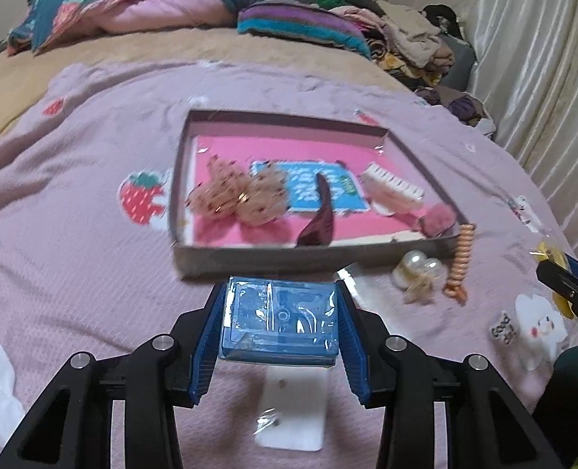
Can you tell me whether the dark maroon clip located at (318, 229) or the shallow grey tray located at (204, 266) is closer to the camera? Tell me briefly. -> Looks like the shallow grey tray.
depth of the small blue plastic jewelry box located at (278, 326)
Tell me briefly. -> 0.095 m, roughly.
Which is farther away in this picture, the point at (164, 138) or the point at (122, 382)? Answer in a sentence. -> The point at (164, 138) is further away.
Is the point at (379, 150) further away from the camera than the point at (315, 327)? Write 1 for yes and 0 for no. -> 1
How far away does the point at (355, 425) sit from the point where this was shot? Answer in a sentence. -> The point at (355, 425) sits about 0.159 m away.
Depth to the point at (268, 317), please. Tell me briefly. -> Estimated at 0.096 m.
